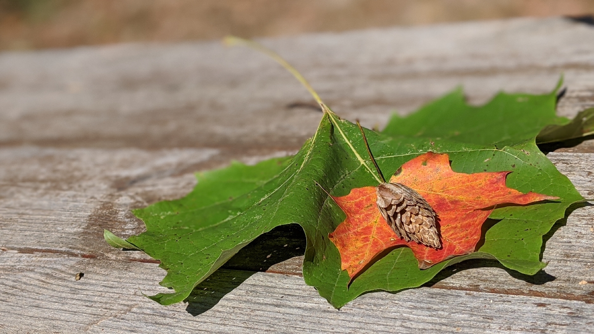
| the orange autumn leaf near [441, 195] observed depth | 20.1 centimeters |
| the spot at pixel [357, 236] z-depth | 19.7 centimeters |
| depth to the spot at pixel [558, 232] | 20.2 centimeters |
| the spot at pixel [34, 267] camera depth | 22.4 centimeters |
